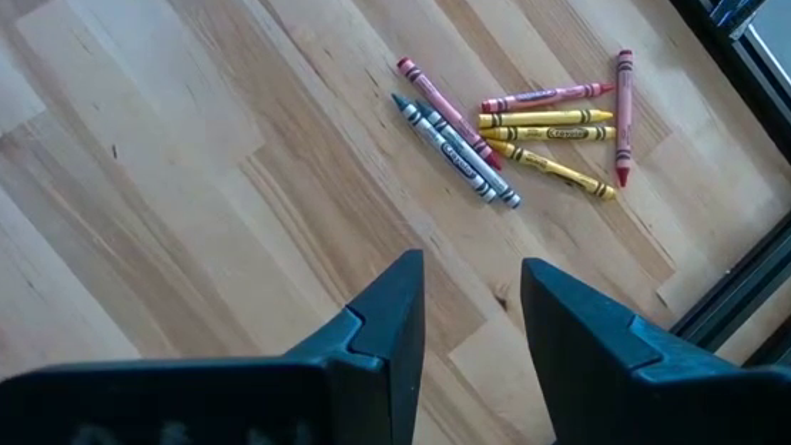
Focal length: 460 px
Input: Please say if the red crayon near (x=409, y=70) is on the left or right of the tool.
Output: left
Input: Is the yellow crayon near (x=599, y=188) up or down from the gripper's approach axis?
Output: down
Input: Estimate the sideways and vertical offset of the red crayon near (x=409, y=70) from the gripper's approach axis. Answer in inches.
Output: 1.2 inches to the left, 1.1 inches up
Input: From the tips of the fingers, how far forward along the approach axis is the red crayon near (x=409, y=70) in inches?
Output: ~7.8 inches
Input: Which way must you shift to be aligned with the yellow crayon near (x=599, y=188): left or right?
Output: right
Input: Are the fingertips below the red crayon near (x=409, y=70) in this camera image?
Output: yes
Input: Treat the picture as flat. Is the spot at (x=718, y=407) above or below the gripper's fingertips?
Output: below
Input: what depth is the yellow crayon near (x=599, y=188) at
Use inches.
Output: ~11.9 inches
